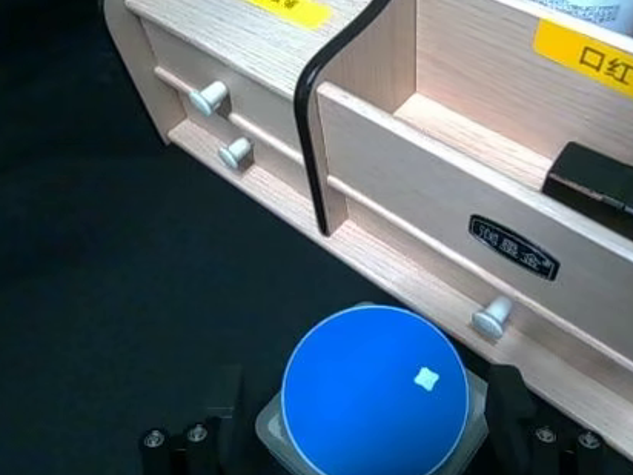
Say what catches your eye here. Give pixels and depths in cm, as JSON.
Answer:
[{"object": "watermelon frost", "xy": [372, 392], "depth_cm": 17.6}]

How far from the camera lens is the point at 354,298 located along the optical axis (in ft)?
0.837

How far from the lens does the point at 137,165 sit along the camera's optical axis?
31.2 centimetres

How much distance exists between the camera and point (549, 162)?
8.78 inches

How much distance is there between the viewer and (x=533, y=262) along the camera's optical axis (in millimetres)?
179

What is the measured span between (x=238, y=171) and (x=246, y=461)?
0.132 meters

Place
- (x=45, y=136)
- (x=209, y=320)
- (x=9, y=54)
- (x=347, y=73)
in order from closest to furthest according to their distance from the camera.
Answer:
1. (x=347, y=73)
2. (x=209, y=320)
3. (x=45, y=136)
4. (x=9, y=54)

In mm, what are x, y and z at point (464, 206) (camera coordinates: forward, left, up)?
(185, -46, 10)

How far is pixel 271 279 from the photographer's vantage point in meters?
0.265

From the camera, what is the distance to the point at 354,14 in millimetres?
230

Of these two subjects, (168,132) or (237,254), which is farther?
(168,132)

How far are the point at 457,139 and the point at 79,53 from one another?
25.5cm

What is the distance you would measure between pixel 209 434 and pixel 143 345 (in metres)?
0.123

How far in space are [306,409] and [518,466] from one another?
0.063m

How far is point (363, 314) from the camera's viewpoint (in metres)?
0.190

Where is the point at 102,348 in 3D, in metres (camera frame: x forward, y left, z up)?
(0.258, 0.089, -0.046)

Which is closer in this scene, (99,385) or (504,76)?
(504,76)

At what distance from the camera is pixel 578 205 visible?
19.8 centimetres
